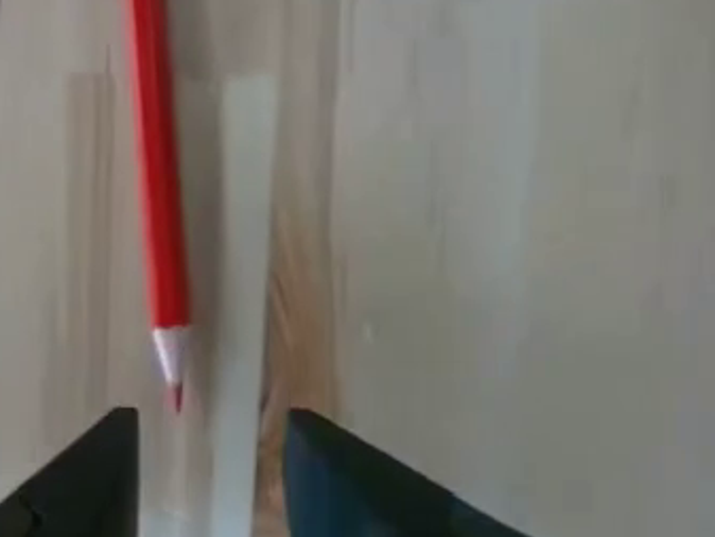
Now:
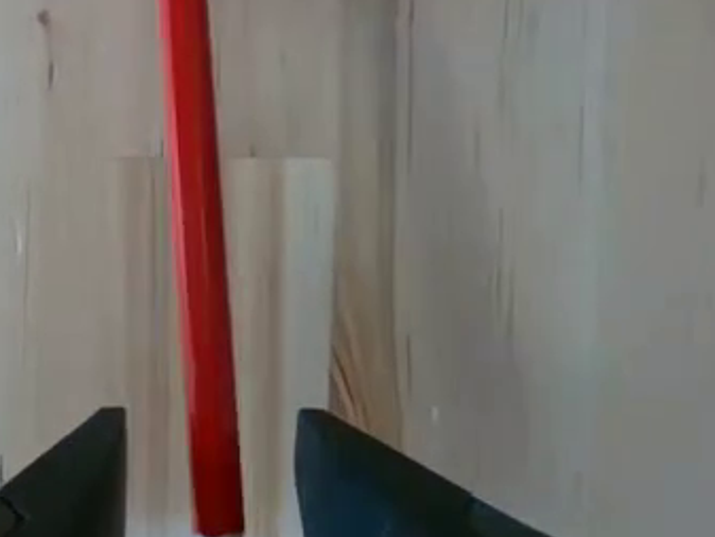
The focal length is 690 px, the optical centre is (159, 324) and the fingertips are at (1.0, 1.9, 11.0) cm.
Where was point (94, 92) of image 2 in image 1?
[42, 6]
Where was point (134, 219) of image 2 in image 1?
[80, 136]
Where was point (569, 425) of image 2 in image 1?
[493, 344]
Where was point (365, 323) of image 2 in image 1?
[303, 241]
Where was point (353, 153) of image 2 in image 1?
[293, 62]
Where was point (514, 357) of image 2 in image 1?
[443, 276]
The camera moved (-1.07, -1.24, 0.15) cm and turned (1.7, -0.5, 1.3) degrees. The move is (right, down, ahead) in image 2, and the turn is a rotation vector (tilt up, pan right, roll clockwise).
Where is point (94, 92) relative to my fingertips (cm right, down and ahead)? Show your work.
In image 1: (42, 6)
Lens distortion: small
Without the rotation = (42, 6) rotated by (-1.7, 0.5, -1.3) degrees = (43, 34)
Shift in y = 34 − 92 = -58 px
Pixels from centre = 34 − 324 = -290 px
Depth = (focal length × move down − pixels from centre × move ahead) ÷ shift = (690 × (-1.24) − (-290) × 0.15) ÷ (-58) = (-855.6 − (-43.5)) ÷ (-58) = -812.1 ÷ (-58) = 14.0 cm
Right of the camera = (x − centre x) × depth ÷ focal length = (94 − 159) × 14.0 ÷ 690 = -1.3 cm
Down from the camera = (y − centre y) × depth ÷ focal length = (92 − 324) × 14.0 ÷ 690 = -4.7 cm
Offset = (right, down, depth) − fingertips = (-1.3, -4.7, 14.0) − (1.0, 1.9, 11.0) = (-2.3, -6.6, 3.0) cm
Between the fingers? no
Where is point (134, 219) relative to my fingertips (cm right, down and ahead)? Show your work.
In image 1: (80, 136)
Lens distortion: small
Without the rotation = (80, 136) rotated by (-1.7, 0.5, -1.3) degrees = (83, 160)
Shift in y = 160 − 219 = -59 px
Pixels from centre = 160 − 324 = -164 px
Depth = (focal length × move down − pixels from centre × move ahead) ÷ shift = (690 × (-1.24) − (-164) × 0.15) ÷ (-59) = (-855.6 − (-24.6)) ÷ (-59) = -831 ÷ (-59) = 14.1 cm
Right of the camera = (x − centre x) × depth ÷ focal length = (134 − 159) × 14.1 ÷ 690 = -0.5 cm
Down from the camera = (y − centre y) × depth ÷ focal length = (219 − 324) × 14.1 ÷ 690 = -2.1 cm
Offset = (right, down, depth) − fingertips = (-0.5, -2.1, 14.1) − (1.0, 1.9, 11.0) = (-1.5, -4.0, 3.1) cm
Between the fingers? no
